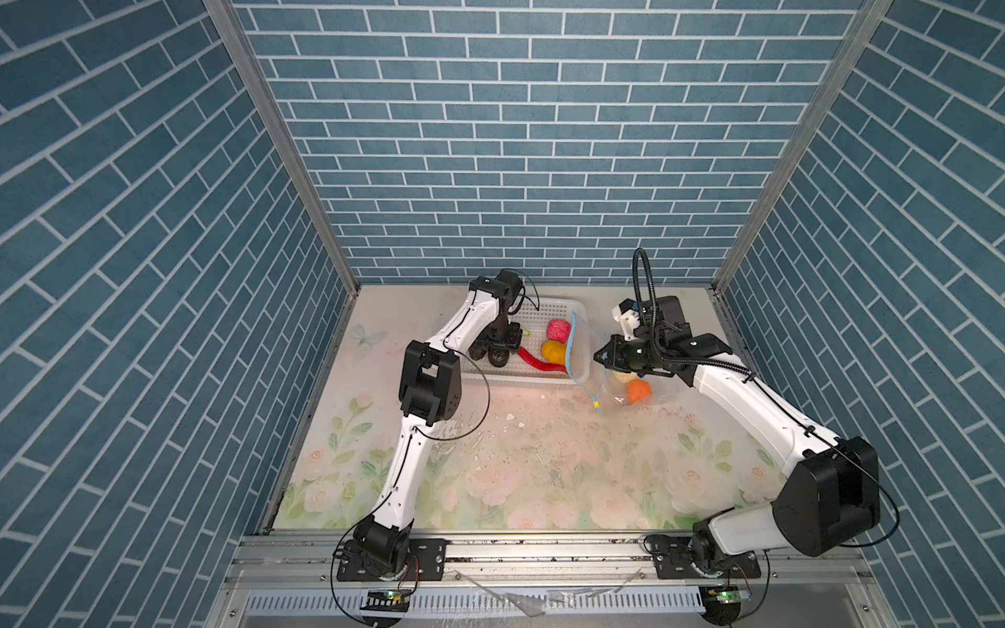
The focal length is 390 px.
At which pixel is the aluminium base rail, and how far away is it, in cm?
(274, 581), 73.6 cm
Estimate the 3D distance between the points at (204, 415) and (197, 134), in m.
0.491
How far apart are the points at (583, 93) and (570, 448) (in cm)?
79.2
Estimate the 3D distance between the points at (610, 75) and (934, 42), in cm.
52.2
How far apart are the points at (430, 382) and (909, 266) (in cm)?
84.4
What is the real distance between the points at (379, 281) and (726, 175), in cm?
106.1
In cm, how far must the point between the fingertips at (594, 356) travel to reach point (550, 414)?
21.1
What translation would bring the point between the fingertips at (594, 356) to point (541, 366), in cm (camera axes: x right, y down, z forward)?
-10.6, 4.2, 17.8
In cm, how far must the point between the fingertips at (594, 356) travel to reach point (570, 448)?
23.4
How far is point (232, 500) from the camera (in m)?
0.750
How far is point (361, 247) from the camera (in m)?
1.155
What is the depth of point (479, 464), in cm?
87.4
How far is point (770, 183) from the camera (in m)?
0.993
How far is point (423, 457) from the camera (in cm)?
67.0
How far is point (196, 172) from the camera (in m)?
0.667
